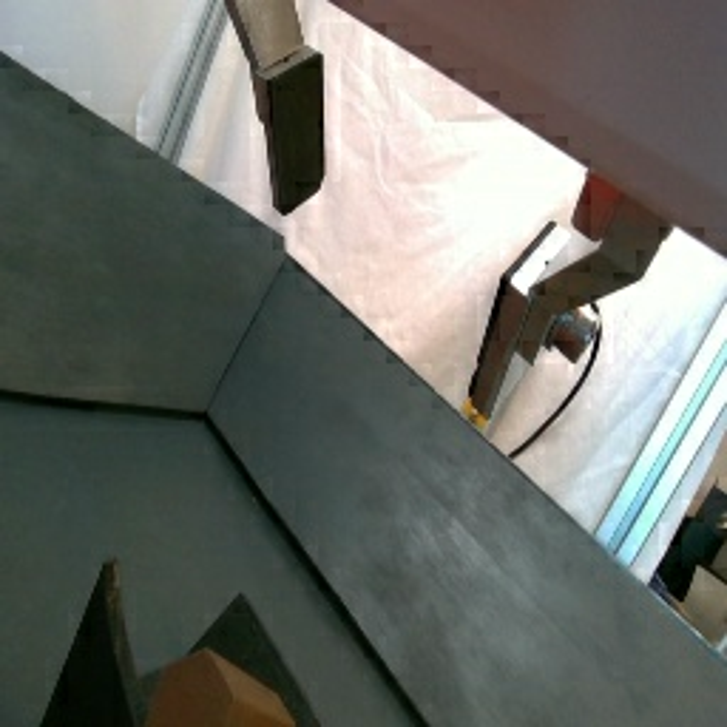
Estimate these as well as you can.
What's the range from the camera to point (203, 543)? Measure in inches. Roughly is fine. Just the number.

14

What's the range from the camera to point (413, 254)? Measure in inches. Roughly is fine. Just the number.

26

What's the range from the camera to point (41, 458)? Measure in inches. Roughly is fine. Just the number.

12

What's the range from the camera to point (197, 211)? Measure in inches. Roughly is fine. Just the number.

20

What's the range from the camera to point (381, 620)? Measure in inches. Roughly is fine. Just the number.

15

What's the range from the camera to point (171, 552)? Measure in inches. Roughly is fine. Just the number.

13

